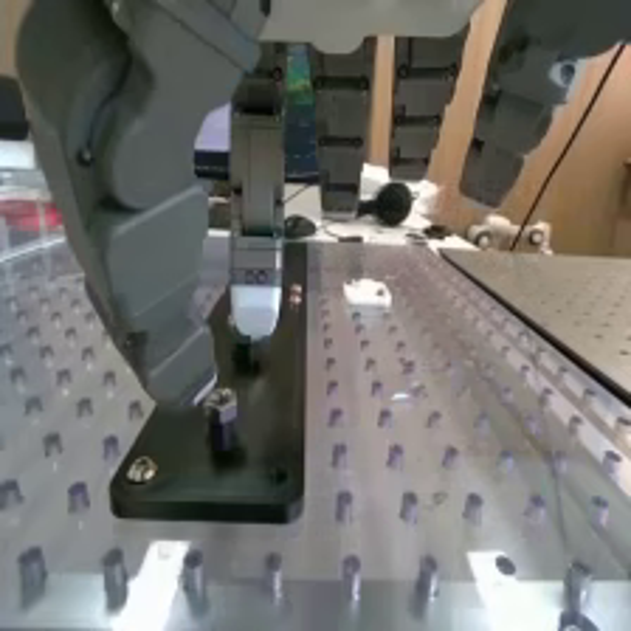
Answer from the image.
Operator: I need to know: is point (218,316) over 20cm from the camera? Answer yes or no.
Robot: yes
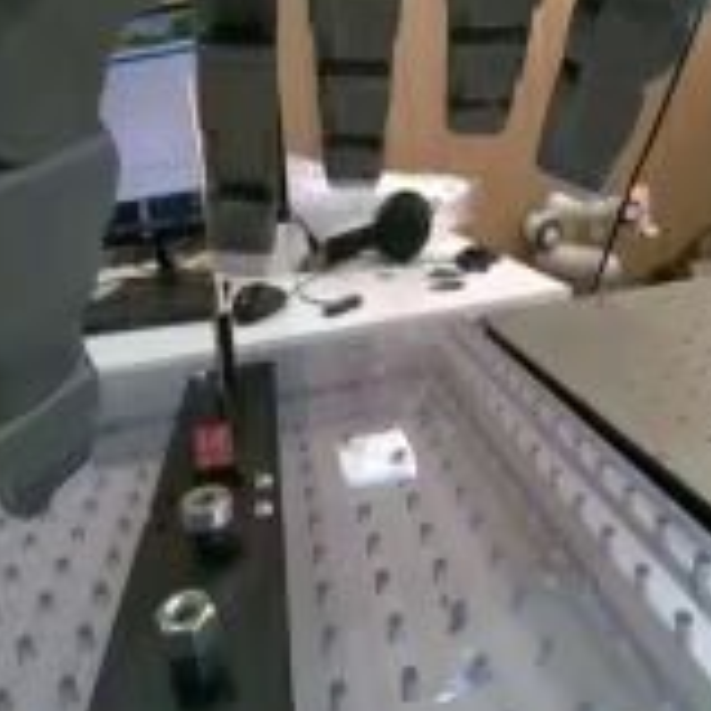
Operator: I need to know: is the nuts near (190,623) over 14cm from the camera? Answer yes or no.
Robot: yes
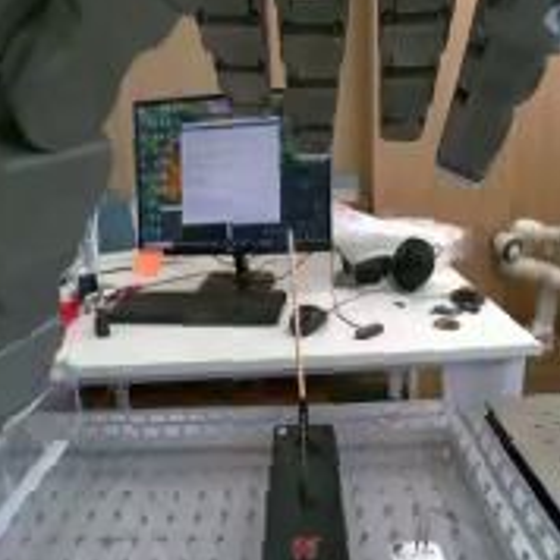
Operator: I need to know: is the black monitor near (231,174) over 300cm from the camera? Answer yes or no.
Robot: no
